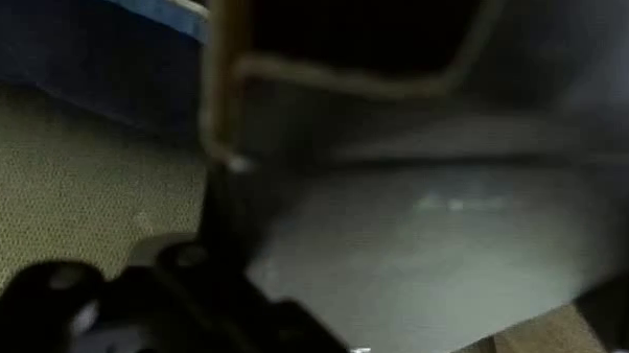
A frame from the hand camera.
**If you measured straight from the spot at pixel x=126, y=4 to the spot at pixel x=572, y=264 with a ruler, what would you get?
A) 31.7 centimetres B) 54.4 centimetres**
A

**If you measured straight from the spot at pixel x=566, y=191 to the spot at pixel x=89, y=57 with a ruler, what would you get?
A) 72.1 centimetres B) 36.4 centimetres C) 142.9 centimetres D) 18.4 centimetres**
B

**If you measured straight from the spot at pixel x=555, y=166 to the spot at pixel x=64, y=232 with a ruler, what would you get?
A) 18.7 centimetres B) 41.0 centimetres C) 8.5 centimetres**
B

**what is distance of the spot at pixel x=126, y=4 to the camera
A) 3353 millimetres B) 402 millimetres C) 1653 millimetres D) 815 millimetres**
B

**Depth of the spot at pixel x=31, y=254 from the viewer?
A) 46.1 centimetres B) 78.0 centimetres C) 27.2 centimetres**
A

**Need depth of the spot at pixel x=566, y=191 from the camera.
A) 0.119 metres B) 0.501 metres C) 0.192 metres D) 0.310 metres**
A

